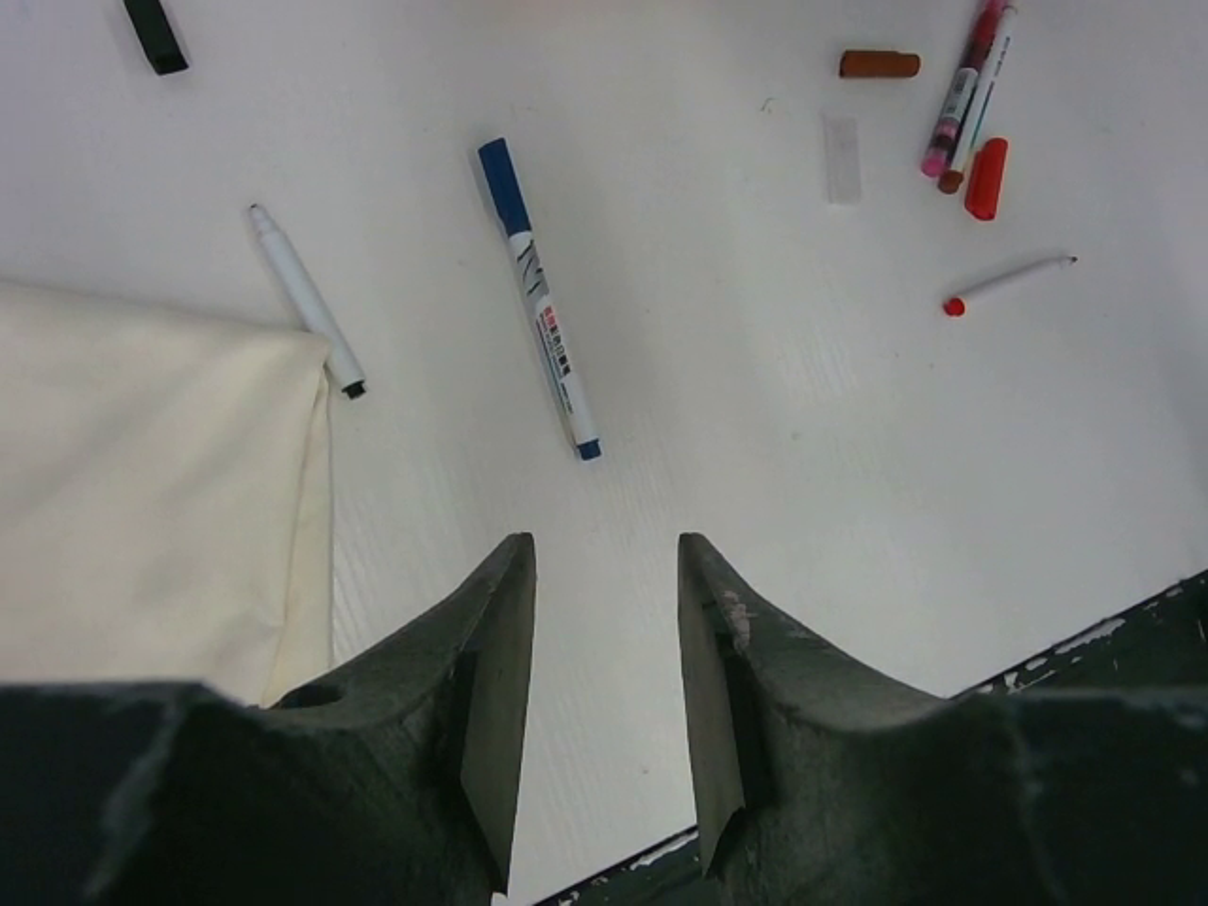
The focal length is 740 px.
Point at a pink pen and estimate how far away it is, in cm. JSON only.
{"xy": [963, 89], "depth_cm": 37.0}
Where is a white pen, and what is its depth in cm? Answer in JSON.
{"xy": [299, 287], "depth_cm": 28.6}
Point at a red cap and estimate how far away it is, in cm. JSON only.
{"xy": [984, 193], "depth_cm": 37.1}
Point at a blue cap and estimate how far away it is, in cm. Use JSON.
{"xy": [497, 161], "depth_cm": 30.4}
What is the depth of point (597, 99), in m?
0.327
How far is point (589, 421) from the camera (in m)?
0.313
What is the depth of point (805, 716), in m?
0.061
